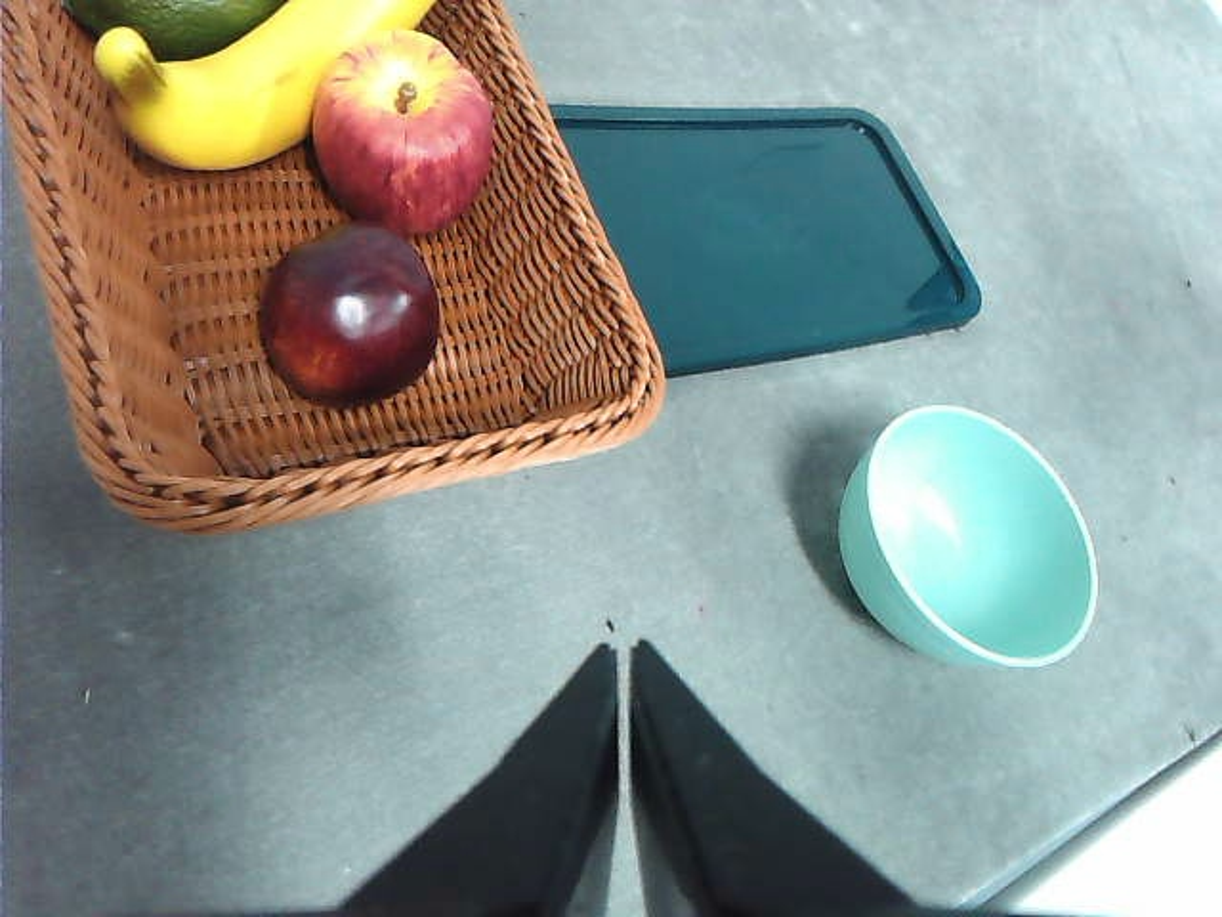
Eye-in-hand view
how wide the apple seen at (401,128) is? 71 millimeters
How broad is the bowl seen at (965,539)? 118 millimeters
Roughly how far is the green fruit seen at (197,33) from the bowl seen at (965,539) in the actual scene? 413 millimeters
